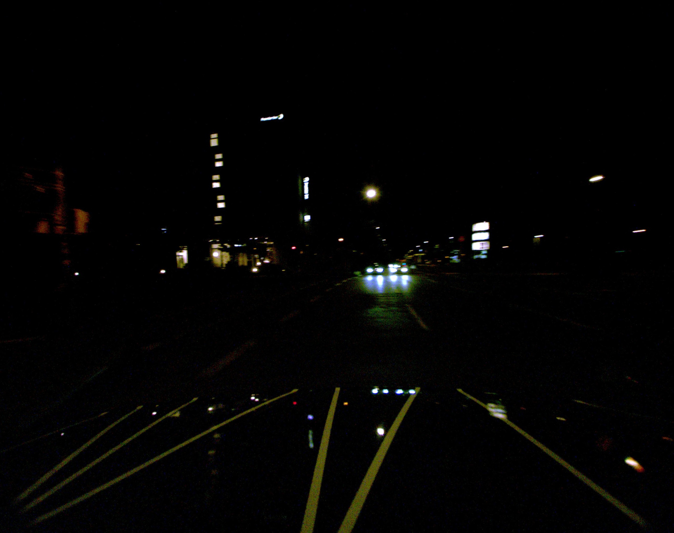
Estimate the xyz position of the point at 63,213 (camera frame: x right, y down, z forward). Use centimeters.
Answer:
(-617, -126, 532)

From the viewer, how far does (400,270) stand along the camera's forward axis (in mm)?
31756

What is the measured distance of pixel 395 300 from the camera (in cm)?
992

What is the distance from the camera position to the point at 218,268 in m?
28.5

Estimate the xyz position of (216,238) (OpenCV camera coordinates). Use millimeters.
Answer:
(-15468, -3838, 30087)

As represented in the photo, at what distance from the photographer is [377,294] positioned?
38.1 feet

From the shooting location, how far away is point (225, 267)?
3339cm

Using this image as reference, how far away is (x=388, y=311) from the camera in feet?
25.5

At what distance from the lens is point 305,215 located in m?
33.4

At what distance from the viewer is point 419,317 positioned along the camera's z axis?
22.4ft

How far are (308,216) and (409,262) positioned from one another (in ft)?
163

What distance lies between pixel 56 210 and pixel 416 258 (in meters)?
57.2

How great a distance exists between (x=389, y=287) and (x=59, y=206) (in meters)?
13.4

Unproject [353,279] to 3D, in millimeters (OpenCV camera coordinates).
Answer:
(1476, 980, 23053)

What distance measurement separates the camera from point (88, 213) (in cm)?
2474
